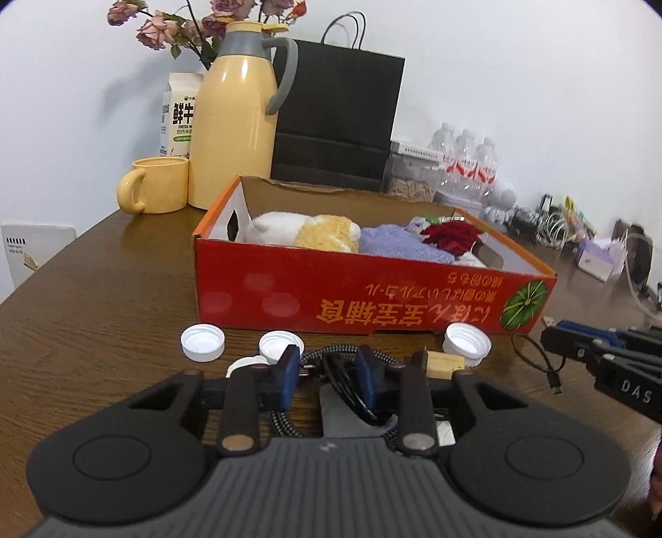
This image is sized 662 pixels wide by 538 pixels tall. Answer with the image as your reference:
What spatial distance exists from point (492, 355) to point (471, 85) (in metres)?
0.688

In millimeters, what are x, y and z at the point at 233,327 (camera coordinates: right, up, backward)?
(-69, -37, -214)

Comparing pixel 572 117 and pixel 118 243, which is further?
pixel 572 117

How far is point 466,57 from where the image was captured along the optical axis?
0.564 metres

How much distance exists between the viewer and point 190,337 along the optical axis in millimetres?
188

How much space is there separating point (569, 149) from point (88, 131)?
4.509 ft

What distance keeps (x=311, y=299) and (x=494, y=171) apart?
2.219 feet

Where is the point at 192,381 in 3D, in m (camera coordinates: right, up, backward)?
(-0.043, -0.033, -0.087)

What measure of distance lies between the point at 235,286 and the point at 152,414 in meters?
0.138

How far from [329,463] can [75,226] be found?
967 millimetres

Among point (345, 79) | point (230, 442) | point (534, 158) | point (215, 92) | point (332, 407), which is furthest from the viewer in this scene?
point (534, 158)

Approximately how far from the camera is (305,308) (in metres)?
0.214

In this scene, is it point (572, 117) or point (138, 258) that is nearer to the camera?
point (138, 258)

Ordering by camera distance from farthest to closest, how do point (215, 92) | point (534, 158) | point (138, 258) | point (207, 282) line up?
point (534, 158) → point (215, 92) → point (138, 258) → point (207, 282)

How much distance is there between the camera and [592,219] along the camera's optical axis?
80.1cm

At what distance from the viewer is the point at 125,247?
0.303 meters

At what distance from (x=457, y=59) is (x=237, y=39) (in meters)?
0.530

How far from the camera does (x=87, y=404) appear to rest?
5.03 inches

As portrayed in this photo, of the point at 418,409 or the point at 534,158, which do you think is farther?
the point at 534,158

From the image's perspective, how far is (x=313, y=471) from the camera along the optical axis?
0.050 m

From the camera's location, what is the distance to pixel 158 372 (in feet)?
0.547

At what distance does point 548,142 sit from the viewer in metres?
0.675

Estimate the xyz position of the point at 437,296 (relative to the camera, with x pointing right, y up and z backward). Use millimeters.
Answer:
(82, -15, -226)
